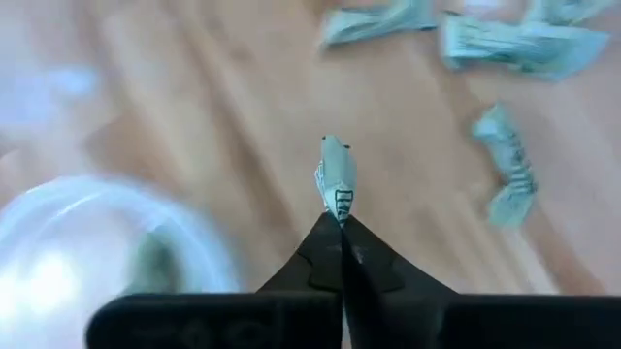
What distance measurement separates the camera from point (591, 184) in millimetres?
129

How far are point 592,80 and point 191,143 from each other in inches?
7.18

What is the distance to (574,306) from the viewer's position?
1.34 inches

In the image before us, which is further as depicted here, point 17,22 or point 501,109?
point 17,22

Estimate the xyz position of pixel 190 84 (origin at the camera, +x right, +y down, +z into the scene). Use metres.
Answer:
(-0.063, -0.047, 0.161)

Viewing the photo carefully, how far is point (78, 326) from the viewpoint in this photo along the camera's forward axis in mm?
170

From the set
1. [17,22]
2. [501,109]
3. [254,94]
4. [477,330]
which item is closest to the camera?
[477,330]

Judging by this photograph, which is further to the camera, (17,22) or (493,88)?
(17,22)

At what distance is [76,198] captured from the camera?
0.173 meters

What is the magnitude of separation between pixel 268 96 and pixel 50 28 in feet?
0.444

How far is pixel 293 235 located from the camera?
152 mm

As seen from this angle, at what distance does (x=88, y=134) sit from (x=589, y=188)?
244 mm

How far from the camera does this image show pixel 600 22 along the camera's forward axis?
12.7 cm

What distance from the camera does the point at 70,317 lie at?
172 millimetres

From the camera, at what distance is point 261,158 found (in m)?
0.154

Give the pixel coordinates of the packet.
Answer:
(340, 206)

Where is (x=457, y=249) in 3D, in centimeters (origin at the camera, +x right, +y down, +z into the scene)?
(6.4, 3.2, 13.9)

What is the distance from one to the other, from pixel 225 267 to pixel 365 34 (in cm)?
13.0
